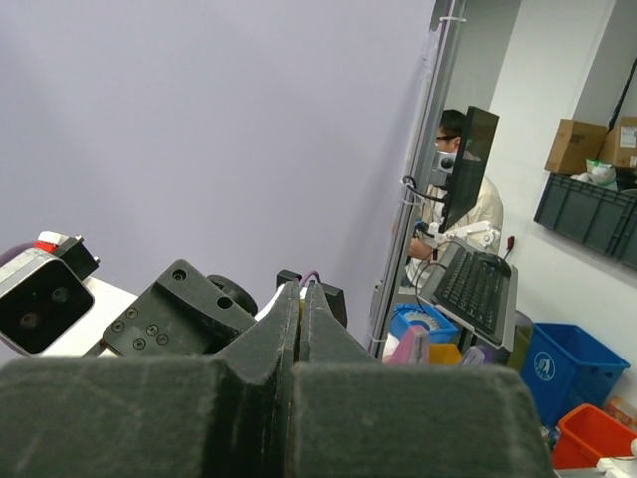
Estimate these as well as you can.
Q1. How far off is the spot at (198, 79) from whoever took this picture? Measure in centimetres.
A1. 67.0 cm

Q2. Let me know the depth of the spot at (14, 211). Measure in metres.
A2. 0.700 m

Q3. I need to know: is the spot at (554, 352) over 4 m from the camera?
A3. no

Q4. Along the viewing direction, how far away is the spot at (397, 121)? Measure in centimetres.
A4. 76.2 cm

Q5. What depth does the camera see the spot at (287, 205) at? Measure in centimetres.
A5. 78.4 cm

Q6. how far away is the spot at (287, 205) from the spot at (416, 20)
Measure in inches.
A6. 16.4 in

